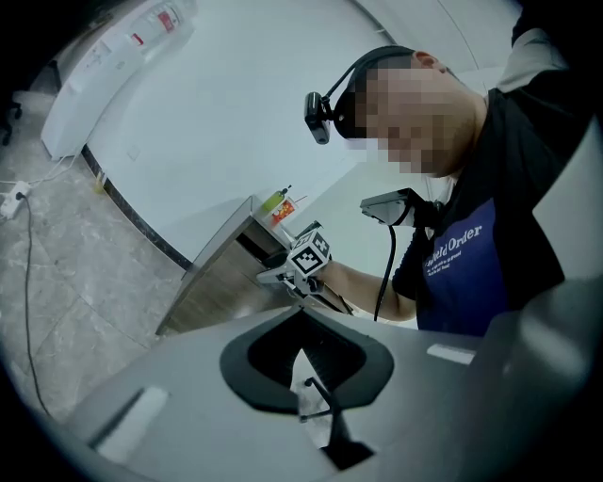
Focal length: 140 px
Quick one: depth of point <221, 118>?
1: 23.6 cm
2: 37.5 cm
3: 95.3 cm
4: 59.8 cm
4: 59.8 cm

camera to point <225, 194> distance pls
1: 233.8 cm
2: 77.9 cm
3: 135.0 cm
2: 77.9 cm

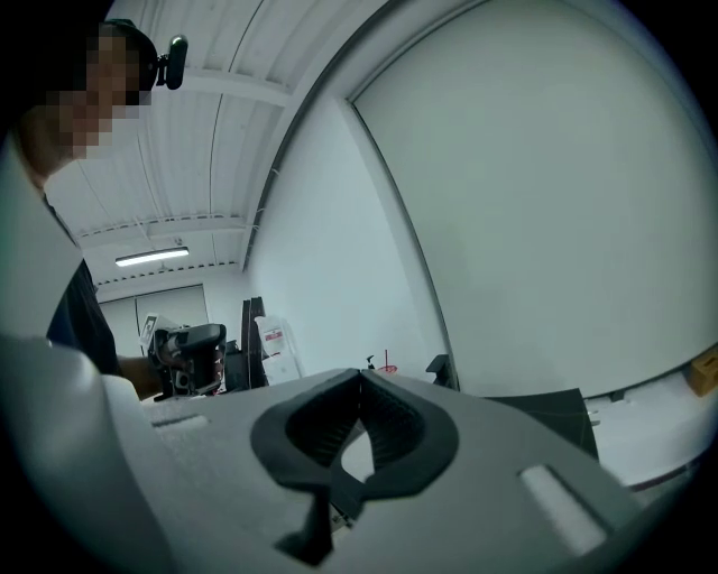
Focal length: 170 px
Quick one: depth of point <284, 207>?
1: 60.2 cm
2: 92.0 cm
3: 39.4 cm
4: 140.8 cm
4: 140.8 cm

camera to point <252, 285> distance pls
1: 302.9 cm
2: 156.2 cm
1: 302.9 cm

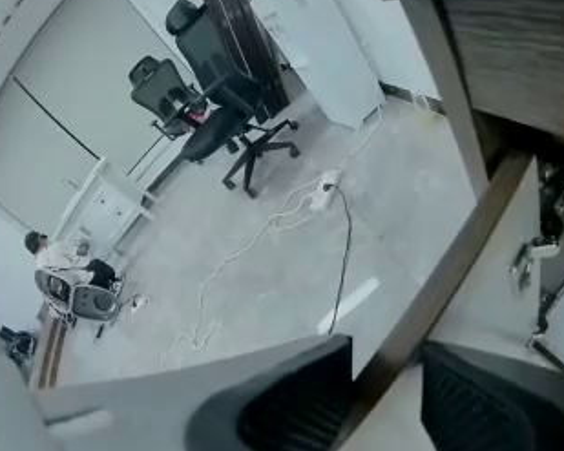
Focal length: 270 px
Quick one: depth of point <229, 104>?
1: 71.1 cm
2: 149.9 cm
2: 149.9 cm

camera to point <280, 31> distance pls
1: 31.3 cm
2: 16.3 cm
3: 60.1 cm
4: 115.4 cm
4: 115.4 cm

